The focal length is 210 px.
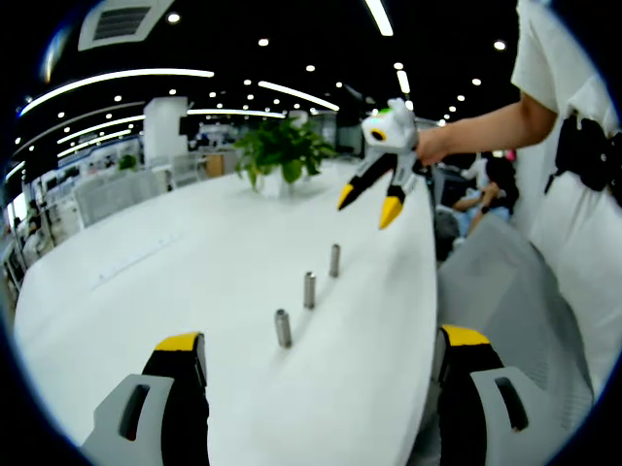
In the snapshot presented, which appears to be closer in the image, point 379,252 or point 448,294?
point 448,294

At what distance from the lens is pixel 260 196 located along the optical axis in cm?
77.5

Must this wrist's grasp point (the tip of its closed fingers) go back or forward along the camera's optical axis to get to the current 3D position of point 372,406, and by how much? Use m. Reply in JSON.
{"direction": "forward", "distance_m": 0.035}

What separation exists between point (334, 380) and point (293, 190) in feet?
2.432

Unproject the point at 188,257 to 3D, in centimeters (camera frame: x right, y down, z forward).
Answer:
(-27.2, 4.2, 37.1)

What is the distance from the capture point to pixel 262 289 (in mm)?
311

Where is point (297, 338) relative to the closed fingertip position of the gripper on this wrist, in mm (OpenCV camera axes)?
(-28, 65, 117)

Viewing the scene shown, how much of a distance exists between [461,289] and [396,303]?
11.8 centimetres

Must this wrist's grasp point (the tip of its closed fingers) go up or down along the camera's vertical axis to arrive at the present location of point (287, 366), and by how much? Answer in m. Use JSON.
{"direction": "down", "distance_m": 0.084}

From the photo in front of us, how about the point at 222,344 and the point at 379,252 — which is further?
the point at 379,252

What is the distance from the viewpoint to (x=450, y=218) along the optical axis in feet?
3.392

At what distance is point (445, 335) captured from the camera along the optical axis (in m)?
0.085

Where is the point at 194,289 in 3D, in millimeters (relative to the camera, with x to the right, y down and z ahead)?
(-203, 86, 291)

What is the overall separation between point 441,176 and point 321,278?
106.52 inches

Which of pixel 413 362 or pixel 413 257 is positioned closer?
pixel 413 362

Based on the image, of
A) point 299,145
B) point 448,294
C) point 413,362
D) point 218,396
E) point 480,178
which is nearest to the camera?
point 218,396

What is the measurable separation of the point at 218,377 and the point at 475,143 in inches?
20.01

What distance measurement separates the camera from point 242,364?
19.0 cm

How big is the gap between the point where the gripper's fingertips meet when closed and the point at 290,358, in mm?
125

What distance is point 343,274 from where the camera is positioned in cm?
35.8

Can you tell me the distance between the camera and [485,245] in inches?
10.26

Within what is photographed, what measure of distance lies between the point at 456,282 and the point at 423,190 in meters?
0.905

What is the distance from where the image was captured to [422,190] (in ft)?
3.432

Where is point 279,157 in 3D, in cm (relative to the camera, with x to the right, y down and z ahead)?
(-12.9, -27.1, 65.3)

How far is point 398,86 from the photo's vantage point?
3751 millimetres

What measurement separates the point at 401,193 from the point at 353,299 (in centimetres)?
17.6

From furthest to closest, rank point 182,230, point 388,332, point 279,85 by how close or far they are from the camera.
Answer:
point 279,85, point 182,230, point 388,332
